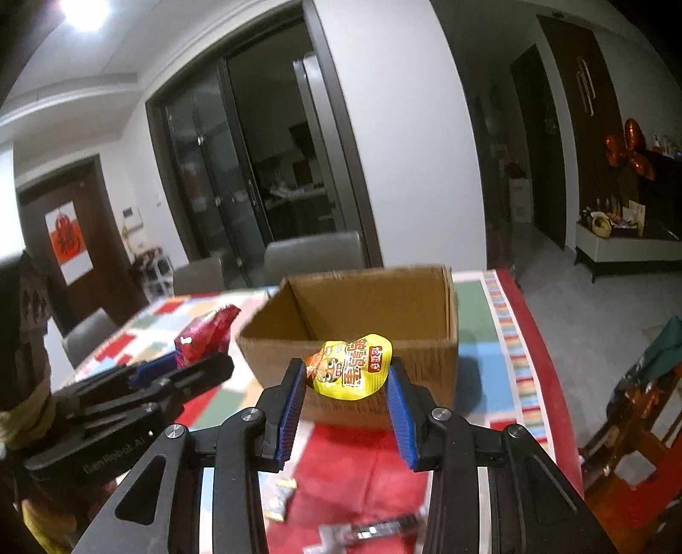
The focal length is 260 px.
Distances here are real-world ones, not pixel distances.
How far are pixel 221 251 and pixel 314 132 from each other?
3.802ft

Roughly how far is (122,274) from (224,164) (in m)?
1.421

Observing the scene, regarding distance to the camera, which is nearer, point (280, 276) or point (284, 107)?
point (280, 276)

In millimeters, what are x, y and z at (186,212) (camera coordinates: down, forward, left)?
(-671, 1824, 1320)

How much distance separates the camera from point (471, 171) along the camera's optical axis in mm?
1091

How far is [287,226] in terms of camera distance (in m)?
3.677

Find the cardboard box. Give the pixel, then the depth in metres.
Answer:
[375,298], 0.361 metres

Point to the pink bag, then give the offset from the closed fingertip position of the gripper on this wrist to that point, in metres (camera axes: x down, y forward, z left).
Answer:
(209,334), offset (-0.012, 0.010, 0.081)

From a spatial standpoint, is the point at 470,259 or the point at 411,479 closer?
the point at 411,479

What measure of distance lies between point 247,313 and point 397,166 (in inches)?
39.65

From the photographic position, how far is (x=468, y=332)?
16.22 inches

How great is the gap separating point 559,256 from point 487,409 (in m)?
2.502

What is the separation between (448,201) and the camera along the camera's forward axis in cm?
120.9

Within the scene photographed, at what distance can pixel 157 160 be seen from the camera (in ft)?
4.938

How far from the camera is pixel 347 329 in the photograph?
0.404 m

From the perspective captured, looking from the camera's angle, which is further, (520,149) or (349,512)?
(520,149)

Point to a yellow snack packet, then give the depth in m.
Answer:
(352, 366), 0.113 m

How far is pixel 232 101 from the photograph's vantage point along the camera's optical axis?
1.272 m

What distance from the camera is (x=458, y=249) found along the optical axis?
1.321m

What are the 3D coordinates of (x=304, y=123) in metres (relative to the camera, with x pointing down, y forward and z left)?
(-2.346, 3.057, 0.564)
